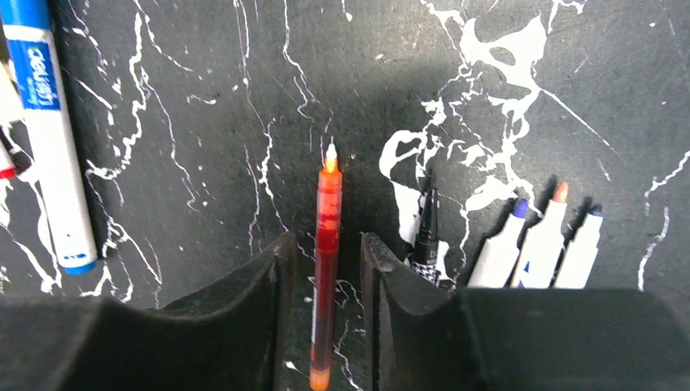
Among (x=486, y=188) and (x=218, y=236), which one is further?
(x=218, y=236)

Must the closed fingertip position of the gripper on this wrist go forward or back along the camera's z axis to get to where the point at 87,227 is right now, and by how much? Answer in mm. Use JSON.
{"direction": "forward", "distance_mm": 24}

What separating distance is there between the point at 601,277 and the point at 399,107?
10.4 centimetres

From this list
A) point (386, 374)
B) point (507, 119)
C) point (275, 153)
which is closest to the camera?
point (386, 374)

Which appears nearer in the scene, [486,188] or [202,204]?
[486,188]

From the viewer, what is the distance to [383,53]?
129mm

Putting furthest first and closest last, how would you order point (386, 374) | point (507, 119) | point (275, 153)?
1. point (275, 153)
2. point (507, 119)
3. point (386, 374)

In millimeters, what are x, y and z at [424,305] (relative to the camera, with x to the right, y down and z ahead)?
(16, 22, 73)

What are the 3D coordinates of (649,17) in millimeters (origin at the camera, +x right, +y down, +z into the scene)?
(96, -57, 111)

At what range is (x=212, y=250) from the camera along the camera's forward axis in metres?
0.170

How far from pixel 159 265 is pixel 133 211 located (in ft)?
0.099

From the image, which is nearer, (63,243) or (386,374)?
(386,374)

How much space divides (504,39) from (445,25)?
0.068ft

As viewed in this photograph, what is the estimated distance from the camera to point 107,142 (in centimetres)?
16.3

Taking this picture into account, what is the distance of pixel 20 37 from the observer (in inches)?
5.46

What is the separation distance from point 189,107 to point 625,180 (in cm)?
17.3

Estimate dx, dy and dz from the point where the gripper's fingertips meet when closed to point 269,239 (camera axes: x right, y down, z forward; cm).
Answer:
(-2.7, 0.1, 1.3)

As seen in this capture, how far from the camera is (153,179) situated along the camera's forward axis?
6.49 inches

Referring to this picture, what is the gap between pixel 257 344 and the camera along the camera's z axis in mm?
90

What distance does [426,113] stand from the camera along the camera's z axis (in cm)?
13.2

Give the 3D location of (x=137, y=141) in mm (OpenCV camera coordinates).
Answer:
(-95, -26, 160)

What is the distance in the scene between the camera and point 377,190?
0.145m

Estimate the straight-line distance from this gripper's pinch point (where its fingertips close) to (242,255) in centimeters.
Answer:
4.6

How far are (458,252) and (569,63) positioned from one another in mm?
79

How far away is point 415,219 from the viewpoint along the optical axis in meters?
0.146

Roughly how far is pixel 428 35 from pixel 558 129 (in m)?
0.057

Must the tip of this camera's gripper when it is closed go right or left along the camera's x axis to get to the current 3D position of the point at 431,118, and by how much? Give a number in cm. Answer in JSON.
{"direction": "right", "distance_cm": 4.0}
